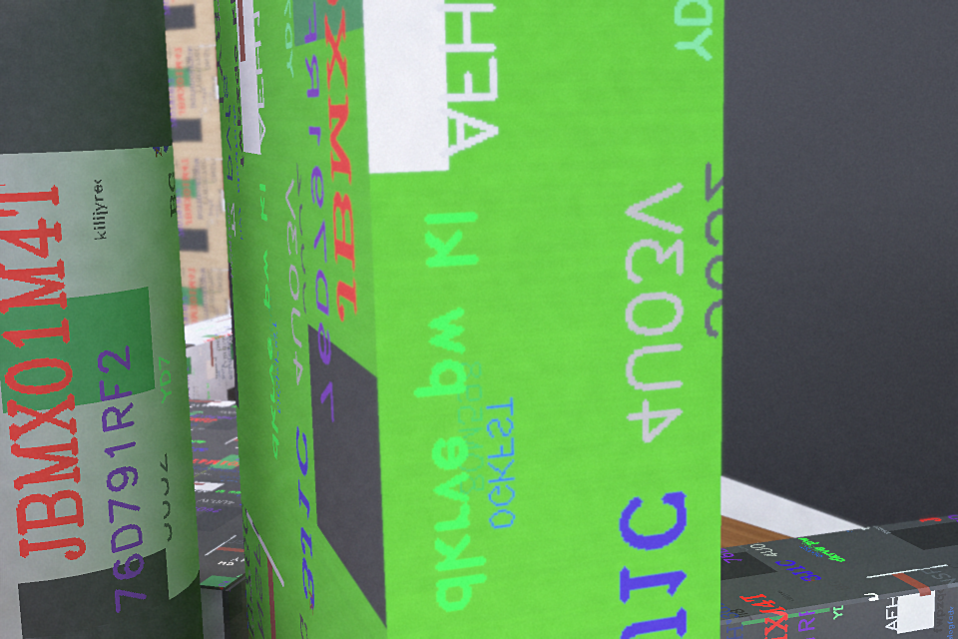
- How far would I have to move to get from the point at [936, 69] to the point at [575, 91] in a straight line?
A: 28.7 centimetres
B: 61.3 centimetres
C: 130.6 centimetres
- B
- Compute the depth difference, the point at [227, 121] minus the point at [575, 91].
A: 6.7 centimetres
B: 13.4 centimetres
- B
- From the viewpoint of this shot, is the point at [718, 540] under 50 centimetres away?
A: No
B: Yes
- B
